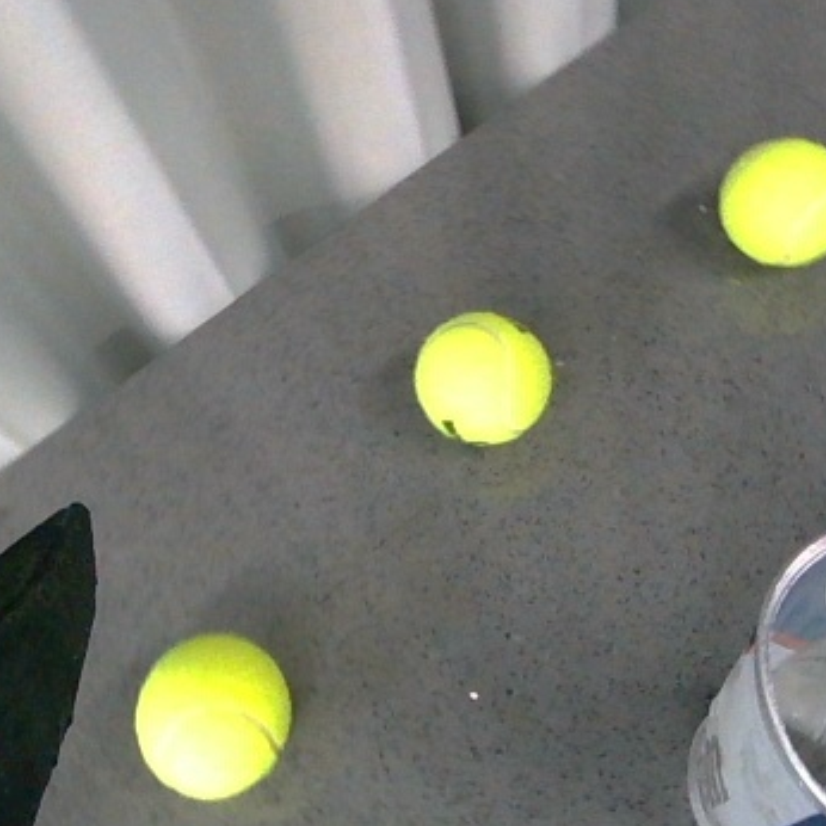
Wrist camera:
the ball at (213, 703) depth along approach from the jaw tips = 0.194m
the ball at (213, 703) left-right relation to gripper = Left
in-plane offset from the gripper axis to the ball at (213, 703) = 0.081m left; 0.260m down
